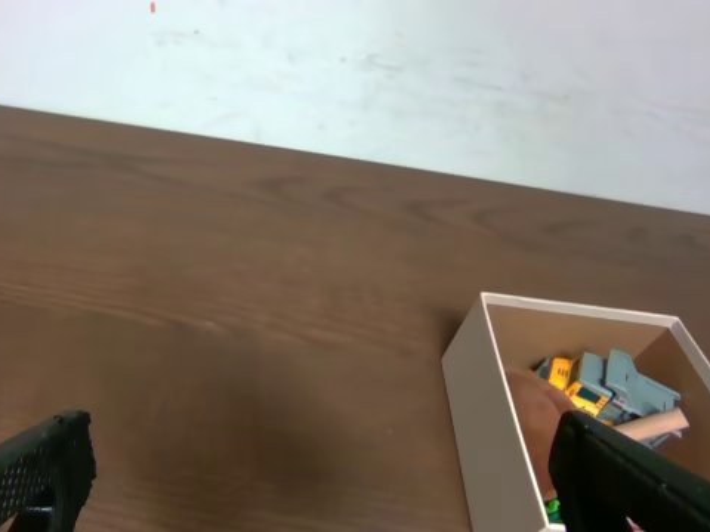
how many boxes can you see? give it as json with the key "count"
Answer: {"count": 1}
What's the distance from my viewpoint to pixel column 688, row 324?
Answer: The range from the camera to pixel column 688, row 324 is 60.0 centimetres.
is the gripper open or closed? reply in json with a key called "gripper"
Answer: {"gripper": "open"}
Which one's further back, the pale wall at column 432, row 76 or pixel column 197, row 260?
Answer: Between the pale wall at column 432, row 76 and pixel column 197, row 260, the object deeper in the scene is the pale wall at column 432, row 76.
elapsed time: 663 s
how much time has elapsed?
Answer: 663 seconds
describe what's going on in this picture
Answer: a brown wood-grain surface fills most of the view, with a pale, slightly marked area behind it. on the right there's an open box with a few things inside, including grey-blue and yellow toy-like pieces. two black gripper fingers poke in from the bottom corners.
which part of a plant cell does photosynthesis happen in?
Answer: the chloroplasts
